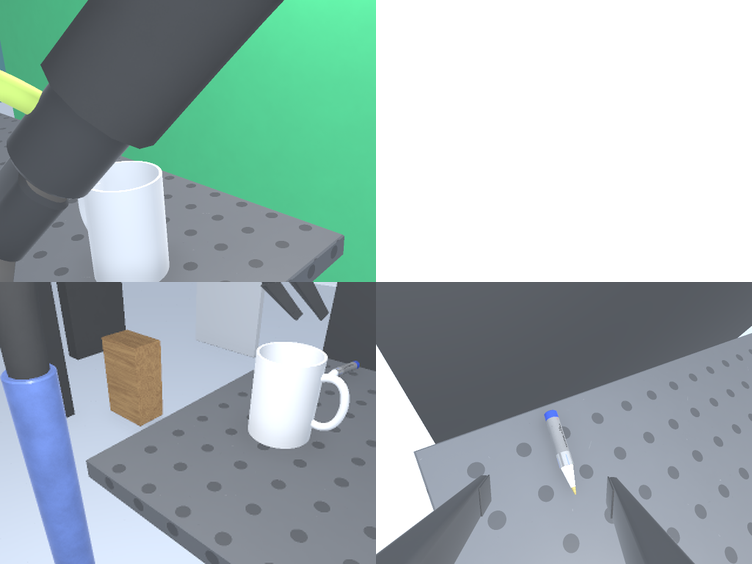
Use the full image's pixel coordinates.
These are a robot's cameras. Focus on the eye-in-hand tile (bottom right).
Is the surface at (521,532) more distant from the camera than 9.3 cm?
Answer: yep
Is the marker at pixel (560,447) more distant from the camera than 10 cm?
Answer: yep
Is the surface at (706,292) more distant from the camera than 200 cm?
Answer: nope
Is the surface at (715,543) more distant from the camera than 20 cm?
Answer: yep
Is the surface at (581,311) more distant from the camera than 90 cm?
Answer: nope
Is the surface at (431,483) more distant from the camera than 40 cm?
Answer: nope
